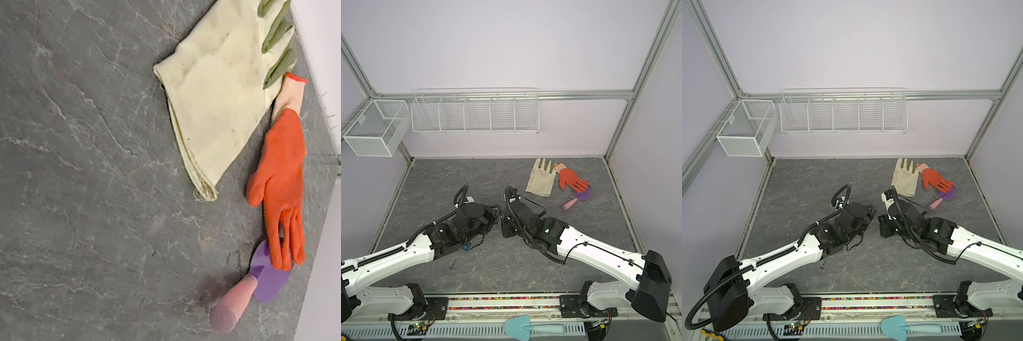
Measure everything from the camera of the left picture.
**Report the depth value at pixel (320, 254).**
about 774 mm

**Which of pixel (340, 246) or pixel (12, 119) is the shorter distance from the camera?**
pixel (12, 119)

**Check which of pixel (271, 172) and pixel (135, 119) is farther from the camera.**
pixel (271, 172)

